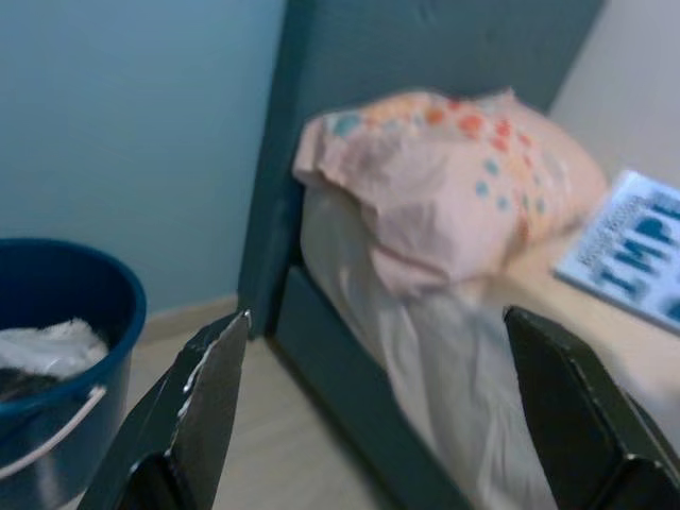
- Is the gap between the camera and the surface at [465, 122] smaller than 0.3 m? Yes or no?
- No.
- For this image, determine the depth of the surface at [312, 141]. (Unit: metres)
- The camera is 0.692 m from the surface at [312, 141].
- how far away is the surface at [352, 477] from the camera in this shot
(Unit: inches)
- Approximately 30.9 in.
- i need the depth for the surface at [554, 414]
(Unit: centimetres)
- The surface at [554, 414] sits about 8.5 cm away.
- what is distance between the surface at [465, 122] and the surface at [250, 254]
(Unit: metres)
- Somewhere around 0.486 m.
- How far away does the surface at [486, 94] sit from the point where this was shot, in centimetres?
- It's 88.8 cm away.
